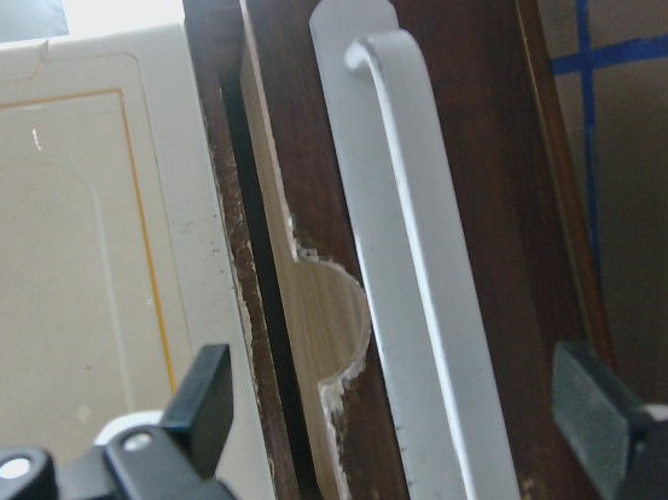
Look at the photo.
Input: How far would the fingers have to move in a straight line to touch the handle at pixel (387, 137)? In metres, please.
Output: 0.062 metres.
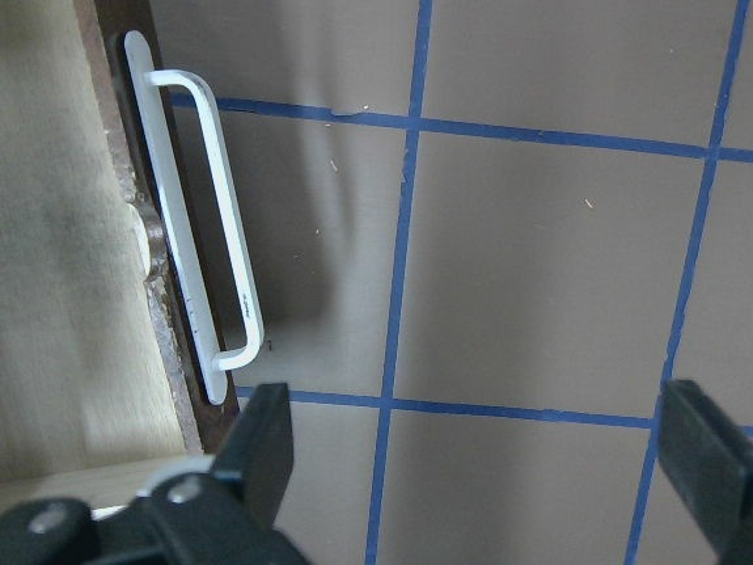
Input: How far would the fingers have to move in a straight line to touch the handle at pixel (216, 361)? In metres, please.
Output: 0.235 metres.
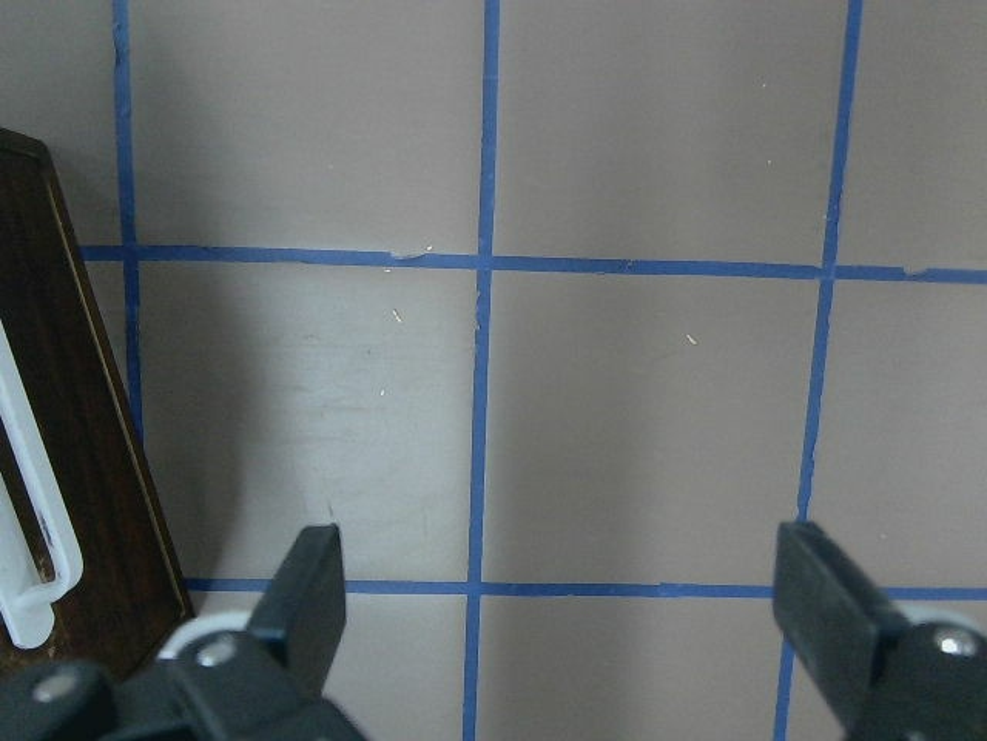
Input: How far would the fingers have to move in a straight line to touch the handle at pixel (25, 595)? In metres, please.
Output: 0.303 metres.
